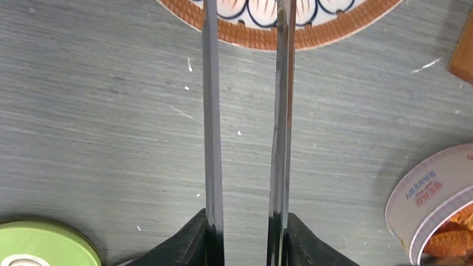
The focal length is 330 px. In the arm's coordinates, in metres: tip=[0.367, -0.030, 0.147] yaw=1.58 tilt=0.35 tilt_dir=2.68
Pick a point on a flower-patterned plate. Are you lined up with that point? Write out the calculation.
Flower-patterned plate: at (336, 7)
Spot straight below the gripper: (221, 110)
Error right in the picture ≈ 0.072 m
Error up in the picture ≈ 0.076 m
Picture right, in the arm's axes = (cos(yaw), sin(yaw)) = (cos(1.58), sin(1.58)) = (-0.009, 1.000)
Picture up, in the arm's axes = (-sin(yaw), cos(yaw)) = (-1.000, -0.009)
Move = error right * picture right + error up * picture up = 0.072 * (-0.009, 1.000) + 0.076 * (-1.000, -0.009) = (-0.077, 0.071) m
Target = tip + move = (0.367, -0.030) + (-0.077, 0.071) = (0.290, 0.041) m
Distance to move = sqrt((-0.077)^2 + 0.071^2) = 0.105 m
Lined up (within 0.02 m)? 0.105 >= 0.02, so no
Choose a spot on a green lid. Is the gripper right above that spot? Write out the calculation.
Green lid: at (27, 244)
Spot straight below the gripper: (221, 110)
Error right in the picture ≈ -0.179 m
Error up in the picture ≈ -0.114 m
Picture right, in the arm's axes = (cos(yaw), sin(yaw)) = (cos(1.58), sin(1.58)) = (-0.009, 1.000)
Picture up, in the arm's axes = (-sin(yaw), cos(yaw)) = (-1.000, -0.009)
Move = error right * picture right + error up * picture up = -0.179 * (-0.009, 1.000) + (-0.114) * (-1.000, -0.009) = (0.116, -0.178) m
Target = tip + move = (0.367, -0.030) + (0.116, -0.178) = (0.483, -0.208) m
Distance to move = sqrt(0.116^2 + (-0.178)^2) = 0.212 m
Lined up (within 0.02 m)? 0.212 >= 0.02, so no
